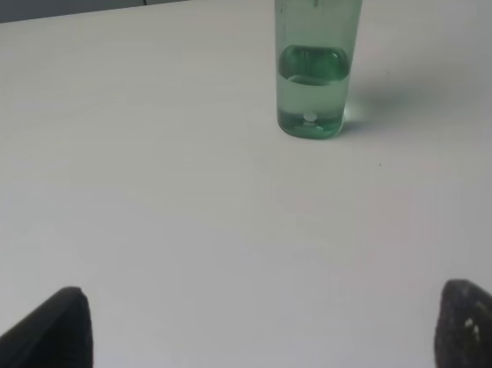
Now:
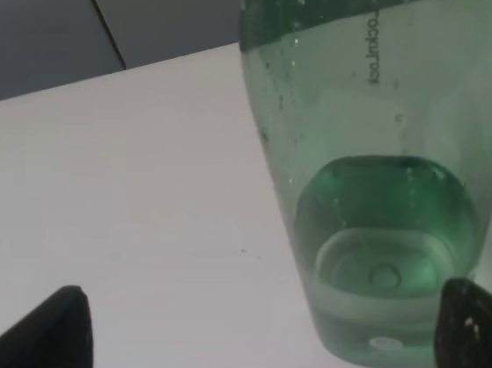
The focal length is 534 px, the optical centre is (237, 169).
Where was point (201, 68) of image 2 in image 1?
[212, 7]
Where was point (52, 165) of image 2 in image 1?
[125, 50]
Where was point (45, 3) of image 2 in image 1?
out of view
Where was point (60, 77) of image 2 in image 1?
[101, 6]
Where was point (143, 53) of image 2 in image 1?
out of view
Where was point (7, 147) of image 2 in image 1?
[94, 38]
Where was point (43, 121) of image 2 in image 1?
[115, 26]
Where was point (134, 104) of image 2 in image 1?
[172, 23]
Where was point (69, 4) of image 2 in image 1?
out of view
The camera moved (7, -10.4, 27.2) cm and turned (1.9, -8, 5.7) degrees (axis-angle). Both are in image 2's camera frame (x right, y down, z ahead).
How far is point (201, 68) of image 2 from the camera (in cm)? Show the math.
Same point in image 1: (212, 7)
Lens distortion: small
Without the rotation = (212, 7) rotated by (-1.9, 8, -5.7) degrees = (271, 26)
Parallax in x = 271 − 201 = 70 px
Pixels from centre = 271 − 237 = 34 px
Depth = (focal length × move right − pixels from centre × move ahead) ÷ parallax = (534 × 7 − 34 × 27.2) ÷ 70 = (3738 − 924.8) ÷ 70 = 2813.2 ÷ 70 = 40.2 cm
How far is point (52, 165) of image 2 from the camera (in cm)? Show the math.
Same point in image 1: (125, 50)
Lens distortion: small
Without the rotation = (125, 50) rotated by (-1.9, 8, -5.7) degrees = (191, 78)
Parallax in x = 191 − 52 = 139 px
Pixels from centre = 191 − 237 = -46 px
Depth = (focal length × move right − pixels from centre × move ahead) ÷ parallax = (534 × 7 − (-46) × 27.2) ÷ 139 = (3738 − (-1251.2)) ÷ 139 = 4989.2 ÷ 139 = 35.9 cm
